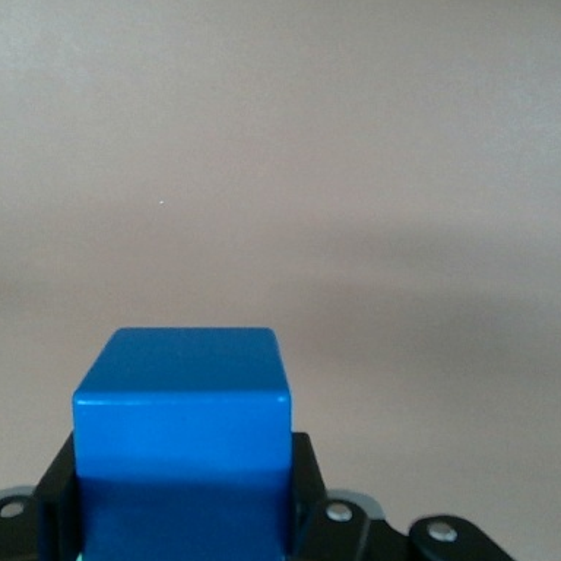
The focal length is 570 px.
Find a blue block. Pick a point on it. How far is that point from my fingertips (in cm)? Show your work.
Where the fingertips would meet: at (194, 463), depth ≈ 16.4 cm
Blue block: at (180, 409), depth ≈ 12.4 cm
Forward = object depth - fingertip depth = 12.4 - 16.4 = -4.0 cm
Right of the fingertips ≈ 0.0 cm
Down from the fingertips ≈ -2.6 cm
Total distance = √(forward² + right² + down²) = √((-4.0)² + 0.0² + (-2.6)²) = 4.8 cm
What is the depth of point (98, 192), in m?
0.49
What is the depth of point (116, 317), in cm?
51.5
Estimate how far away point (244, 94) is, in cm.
46.6
